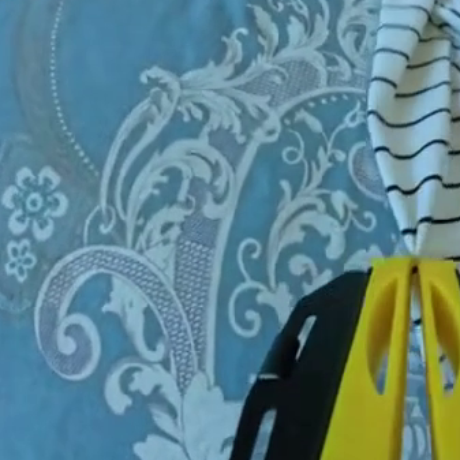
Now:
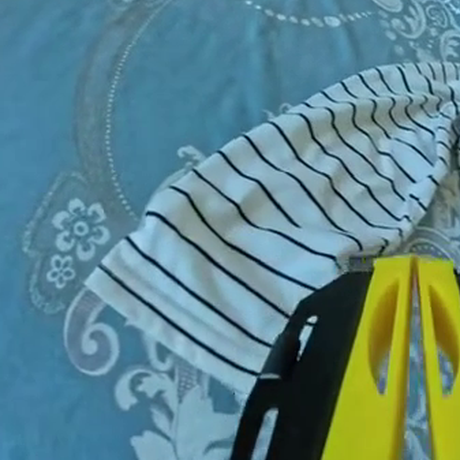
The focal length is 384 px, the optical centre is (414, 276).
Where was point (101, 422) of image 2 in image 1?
[97, 432]
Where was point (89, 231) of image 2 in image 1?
[44, 203]
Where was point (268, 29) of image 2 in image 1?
out of view
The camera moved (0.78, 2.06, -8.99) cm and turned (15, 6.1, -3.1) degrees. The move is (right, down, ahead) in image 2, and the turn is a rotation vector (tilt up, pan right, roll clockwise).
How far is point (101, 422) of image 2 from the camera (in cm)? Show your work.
Match in image 1: (97, 432)
Lens distortion: too large to triangulate
Depth ≈ 22.2 cm
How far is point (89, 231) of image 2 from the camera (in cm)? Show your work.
Match in image 1: (44, 203)
Lens distortion: too large to triangulate
Depth ≈ 25.5 cm
